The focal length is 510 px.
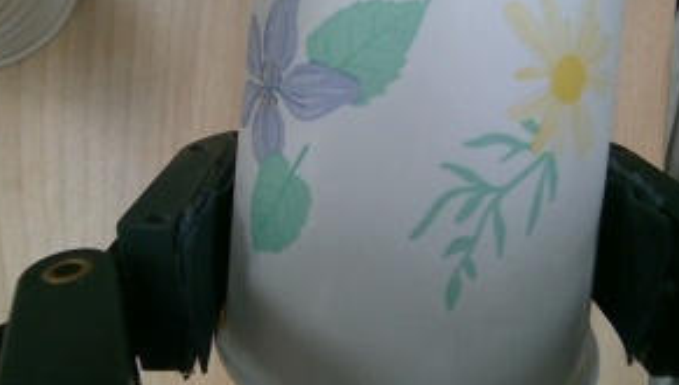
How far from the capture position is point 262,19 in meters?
0.06

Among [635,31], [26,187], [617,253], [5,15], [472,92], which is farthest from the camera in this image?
[635,31]

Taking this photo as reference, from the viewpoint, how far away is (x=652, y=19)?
0.19 m

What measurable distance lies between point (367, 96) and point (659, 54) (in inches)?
7.55

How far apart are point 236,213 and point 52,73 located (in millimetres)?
132

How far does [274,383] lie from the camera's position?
0.206ft

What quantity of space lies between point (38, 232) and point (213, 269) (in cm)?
12.2

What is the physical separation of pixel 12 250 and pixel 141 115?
59mm

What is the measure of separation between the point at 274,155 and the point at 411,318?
0.02m

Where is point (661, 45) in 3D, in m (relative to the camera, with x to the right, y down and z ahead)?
(0.127, -0.058, 0.193)

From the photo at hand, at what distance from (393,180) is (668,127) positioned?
196 mm

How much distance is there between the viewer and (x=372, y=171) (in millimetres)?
54

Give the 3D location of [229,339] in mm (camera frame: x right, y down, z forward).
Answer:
(-15, 20, 70)

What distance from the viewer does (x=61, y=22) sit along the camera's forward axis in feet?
0.53

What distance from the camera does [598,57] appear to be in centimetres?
5.7

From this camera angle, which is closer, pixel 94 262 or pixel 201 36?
pixel 94 262

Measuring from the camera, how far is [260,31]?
6.1 cm

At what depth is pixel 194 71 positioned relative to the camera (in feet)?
0.56

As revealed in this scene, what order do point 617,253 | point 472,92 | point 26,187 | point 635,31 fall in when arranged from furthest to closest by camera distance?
point 635,31 → point 26,187 → point 617,253 → point 472,92

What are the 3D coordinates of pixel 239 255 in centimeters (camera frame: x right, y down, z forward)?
(-1.3, 0.8, 6.7)

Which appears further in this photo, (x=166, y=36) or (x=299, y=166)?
(x=166, y=36)

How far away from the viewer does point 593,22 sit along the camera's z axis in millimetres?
55

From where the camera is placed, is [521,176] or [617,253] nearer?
[521,176]
